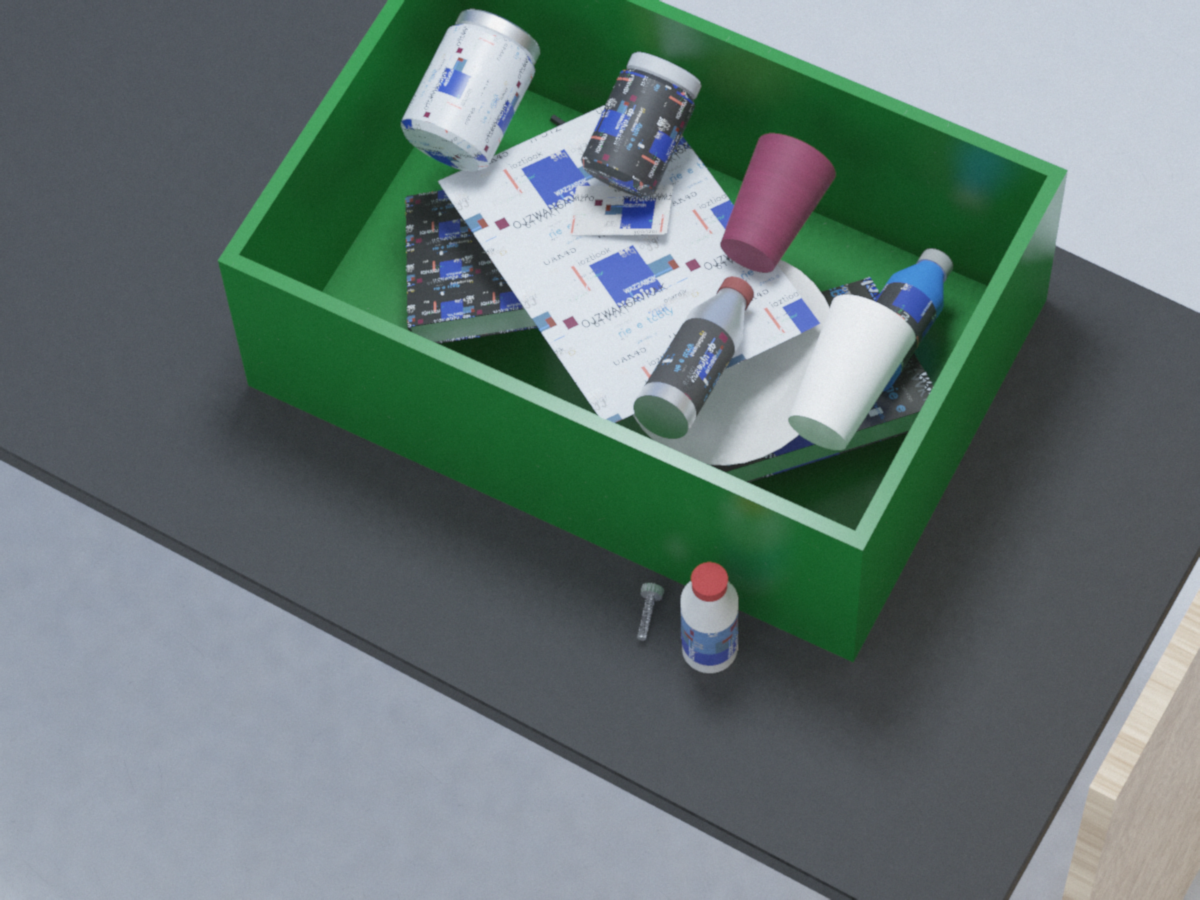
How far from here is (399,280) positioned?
3.252 metres

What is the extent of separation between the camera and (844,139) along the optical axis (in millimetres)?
3141

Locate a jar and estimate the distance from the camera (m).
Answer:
[471, 90], 3.085 m

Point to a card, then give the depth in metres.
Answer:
[620, 212], 3.108 metres

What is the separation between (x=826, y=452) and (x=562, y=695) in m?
0.311

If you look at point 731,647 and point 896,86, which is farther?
point 896,86

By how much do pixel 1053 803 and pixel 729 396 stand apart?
0.442 metres

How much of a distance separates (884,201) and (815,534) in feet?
1.403

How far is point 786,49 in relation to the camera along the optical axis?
419.2 cm

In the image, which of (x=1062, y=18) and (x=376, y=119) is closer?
(x=376, y=119)

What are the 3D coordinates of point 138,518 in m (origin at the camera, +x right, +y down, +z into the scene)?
(-0.405, 0.060, 3.151)

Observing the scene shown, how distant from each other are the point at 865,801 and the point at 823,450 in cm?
31.0

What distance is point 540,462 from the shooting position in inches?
119.58

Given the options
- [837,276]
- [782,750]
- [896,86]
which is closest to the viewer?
[782,750]

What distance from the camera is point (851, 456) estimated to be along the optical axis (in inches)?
124.24

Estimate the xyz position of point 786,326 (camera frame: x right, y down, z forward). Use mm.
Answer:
(159, -105, 3050)

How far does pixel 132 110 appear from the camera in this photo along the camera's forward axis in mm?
3348

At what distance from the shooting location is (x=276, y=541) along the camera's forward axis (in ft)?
10.292

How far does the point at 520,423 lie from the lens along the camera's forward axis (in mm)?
2991
